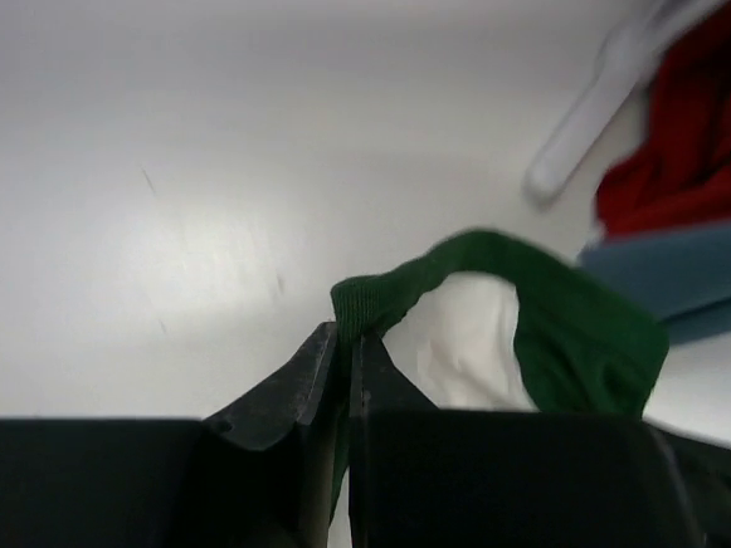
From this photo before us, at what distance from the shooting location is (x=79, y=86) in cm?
40.3

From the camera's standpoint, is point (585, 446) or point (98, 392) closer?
point (585, 446)

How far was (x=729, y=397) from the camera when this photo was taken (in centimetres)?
45.3

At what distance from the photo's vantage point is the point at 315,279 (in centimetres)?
40.7

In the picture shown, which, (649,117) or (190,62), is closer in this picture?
(190,62)

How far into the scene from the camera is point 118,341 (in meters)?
0.372

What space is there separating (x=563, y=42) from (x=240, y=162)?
0.343 m

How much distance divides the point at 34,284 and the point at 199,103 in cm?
19.5

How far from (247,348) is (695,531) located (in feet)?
1.241

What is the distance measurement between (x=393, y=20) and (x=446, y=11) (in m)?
0.055

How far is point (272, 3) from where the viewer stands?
44.6 cm

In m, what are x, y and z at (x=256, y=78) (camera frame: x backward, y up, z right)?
(-0.430, 0.171, -0.096)

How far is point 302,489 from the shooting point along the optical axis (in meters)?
0.089

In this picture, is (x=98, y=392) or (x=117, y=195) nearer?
(x=98, y=392)

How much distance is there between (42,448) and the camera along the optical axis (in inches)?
1.28

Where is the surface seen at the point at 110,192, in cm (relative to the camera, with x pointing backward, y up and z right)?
(-39.1, 6.5, -20.5)

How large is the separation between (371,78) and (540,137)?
16.9cm

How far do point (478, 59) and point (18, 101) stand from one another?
1.322 feet

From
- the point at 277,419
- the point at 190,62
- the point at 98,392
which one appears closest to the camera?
the point at 277,419

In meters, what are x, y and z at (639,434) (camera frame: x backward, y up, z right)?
(-0.033, -0.011, 0.019)

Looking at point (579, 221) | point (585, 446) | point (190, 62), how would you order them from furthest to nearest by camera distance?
point (579, 221), point (190, 62), point (585, 446)

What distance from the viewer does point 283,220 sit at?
0.411 meters

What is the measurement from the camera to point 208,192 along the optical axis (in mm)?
405
